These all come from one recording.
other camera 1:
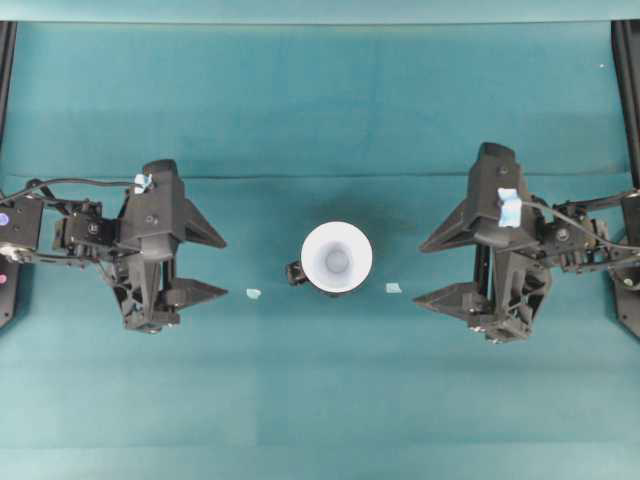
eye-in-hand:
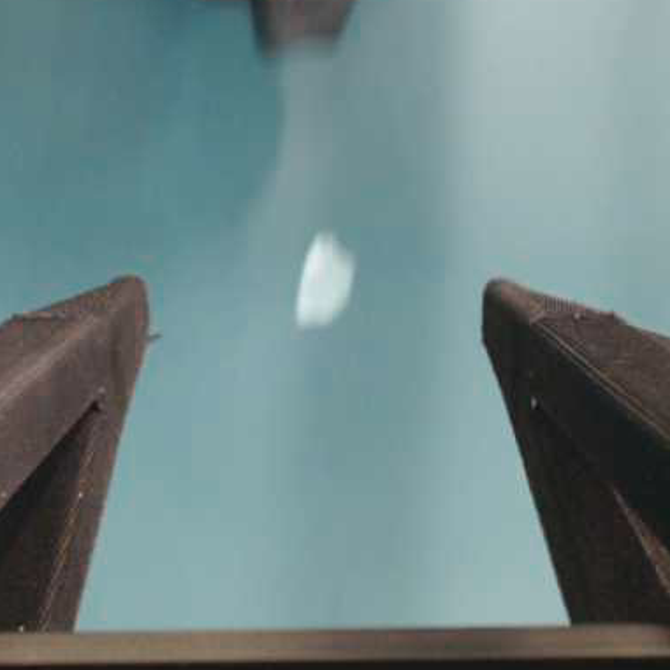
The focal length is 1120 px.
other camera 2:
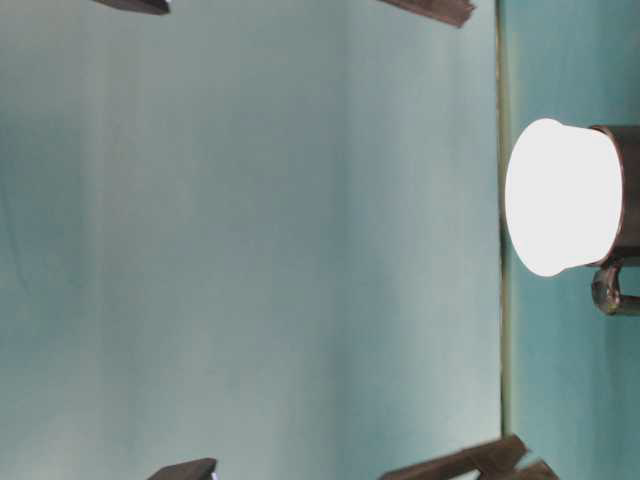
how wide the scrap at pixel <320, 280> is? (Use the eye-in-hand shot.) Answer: My estimate is 1.3 centimetres.
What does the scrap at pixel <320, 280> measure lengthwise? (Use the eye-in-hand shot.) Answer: Looks like 2.2 centimetres.
